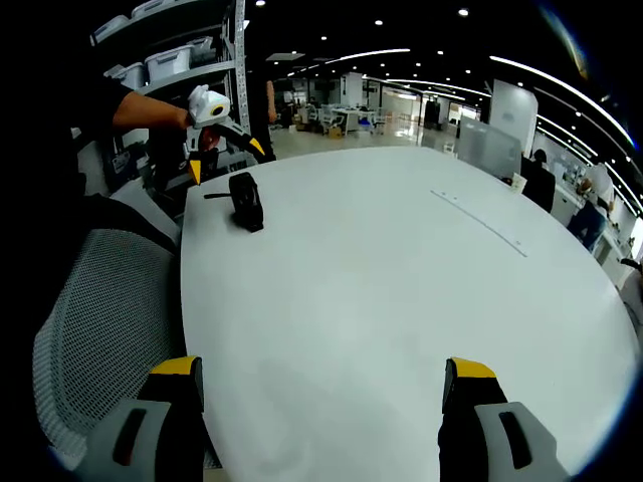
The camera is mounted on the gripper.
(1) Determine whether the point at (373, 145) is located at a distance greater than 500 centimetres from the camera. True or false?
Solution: false
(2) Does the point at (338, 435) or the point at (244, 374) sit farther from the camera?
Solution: the point at (244, 374)
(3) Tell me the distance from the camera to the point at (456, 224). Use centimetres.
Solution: ~36.2 centimetres
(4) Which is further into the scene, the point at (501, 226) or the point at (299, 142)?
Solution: the point at (299, 142)
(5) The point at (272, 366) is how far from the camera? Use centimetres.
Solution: ~18.7 centimetres
